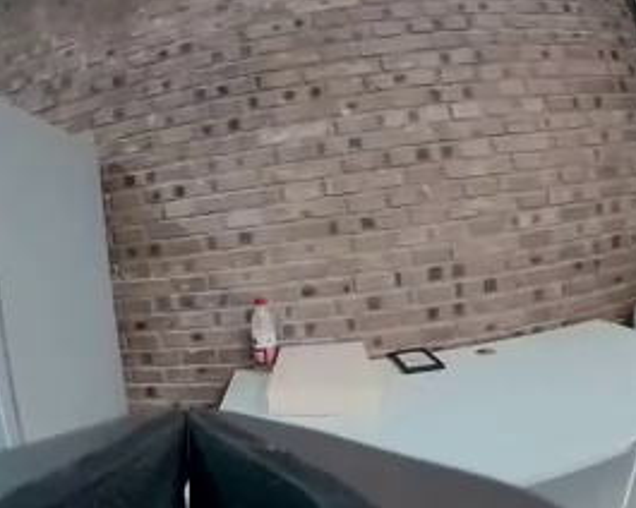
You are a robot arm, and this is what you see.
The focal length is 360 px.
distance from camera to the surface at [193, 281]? 106.0 cm
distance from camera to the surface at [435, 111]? 111.4 cm
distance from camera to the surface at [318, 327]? 110.7 cm
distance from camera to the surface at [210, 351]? 107.6 cm
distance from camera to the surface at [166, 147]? 102.9 cm
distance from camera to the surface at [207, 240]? 105.8 cm
